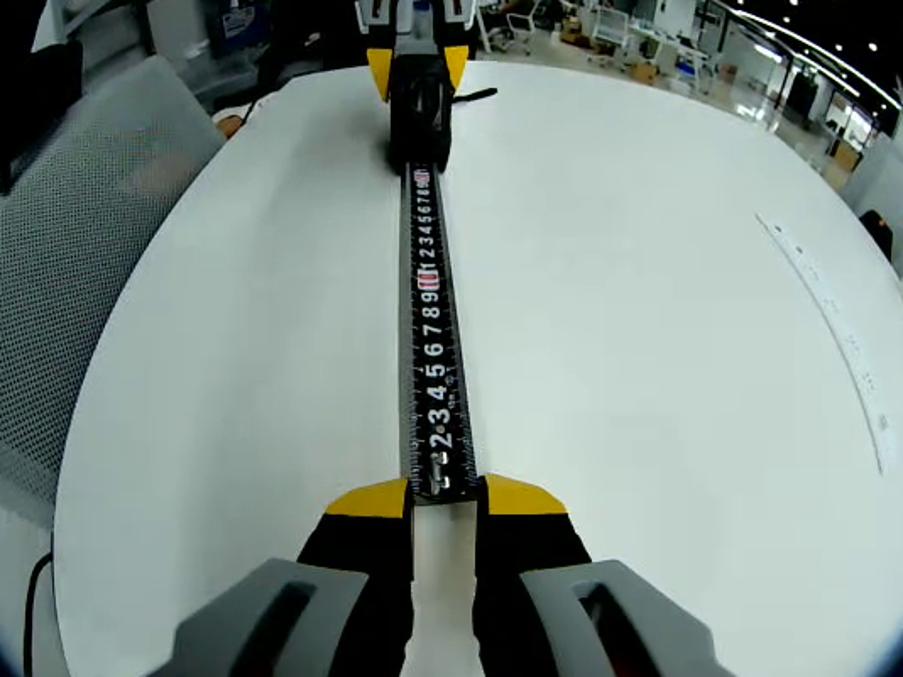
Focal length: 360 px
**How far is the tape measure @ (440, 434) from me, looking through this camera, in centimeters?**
about 12.6 cm

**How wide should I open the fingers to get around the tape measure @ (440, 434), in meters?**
about 0.024 m

